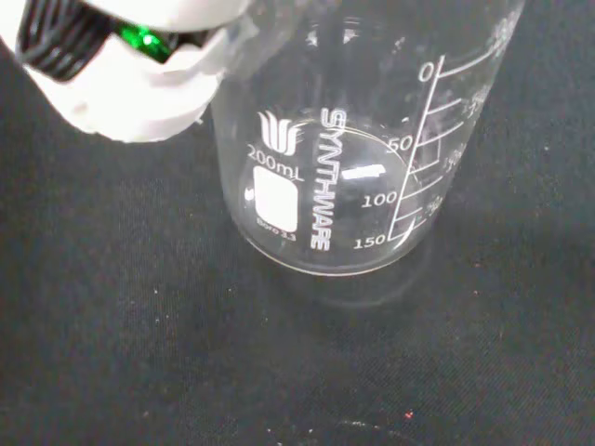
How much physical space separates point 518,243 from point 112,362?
123 millimetres

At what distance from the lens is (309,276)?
0.167 meters

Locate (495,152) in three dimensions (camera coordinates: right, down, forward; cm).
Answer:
(6.7, -2.4, 19.6)

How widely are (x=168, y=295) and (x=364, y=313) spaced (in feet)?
0.184

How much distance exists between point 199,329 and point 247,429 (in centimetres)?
3.0

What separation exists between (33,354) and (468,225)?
0.428 ft

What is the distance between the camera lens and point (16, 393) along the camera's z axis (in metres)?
0.146

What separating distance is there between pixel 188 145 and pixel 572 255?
0.420 feet

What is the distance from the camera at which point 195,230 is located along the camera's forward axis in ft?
0.575

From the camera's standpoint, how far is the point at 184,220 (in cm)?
17.8

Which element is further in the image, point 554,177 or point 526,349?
point 554,177

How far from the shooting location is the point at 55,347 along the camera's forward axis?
153mm

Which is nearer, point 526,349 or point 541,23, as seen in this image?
point 526,349

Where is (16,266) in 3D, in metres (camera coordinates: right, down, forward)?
(-0.083, 0.012, 0.167)

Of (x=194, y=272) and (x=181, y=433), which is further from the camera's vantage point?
(x=194, y=272)

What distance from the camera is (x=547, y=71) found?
0.221 metres

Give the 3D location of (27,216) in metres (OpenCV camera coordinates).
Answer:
(-0.084, -0.002, 0.177)

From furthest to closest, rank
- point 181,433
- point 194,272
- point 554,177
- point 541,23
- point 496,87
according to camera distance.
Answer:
point 541,23, point 496,87, point 554,177, point 194,272, point 181,433

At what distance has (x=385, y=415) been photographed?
0.474ft

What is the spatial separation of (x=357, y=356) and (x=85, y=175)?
0.106 m

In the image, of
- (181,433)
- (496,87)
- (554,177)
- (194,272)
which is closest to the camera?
(181,433)

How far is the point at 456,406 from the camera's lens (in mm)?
146

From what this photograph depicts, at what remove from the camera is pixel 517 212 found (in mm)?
182
